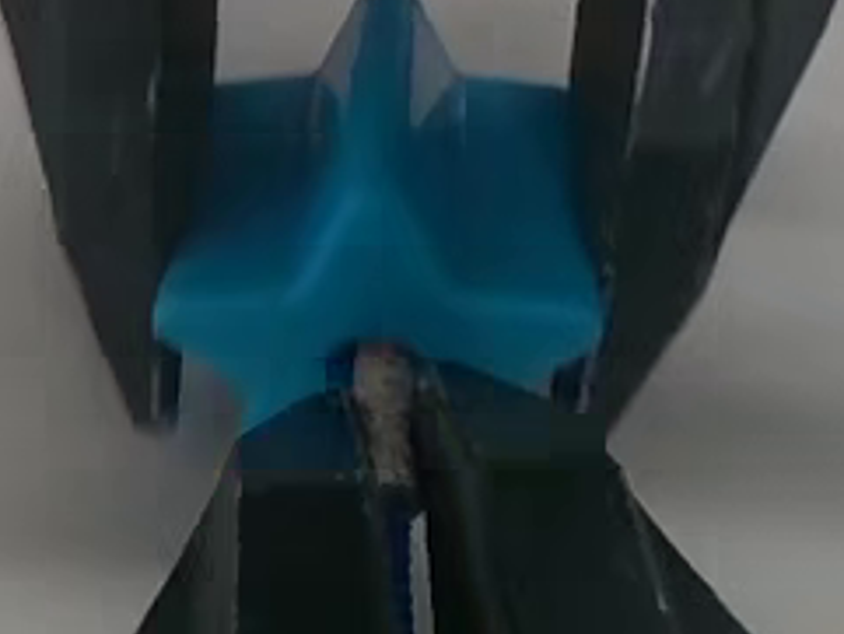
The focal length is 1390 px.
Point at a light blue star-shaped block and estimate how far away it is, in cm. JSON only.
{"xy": [390, 194], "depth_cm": 9.9}
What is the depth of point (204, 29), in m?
0.11
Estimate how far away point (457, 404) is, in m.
0.09
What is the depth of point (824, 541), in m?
0.11
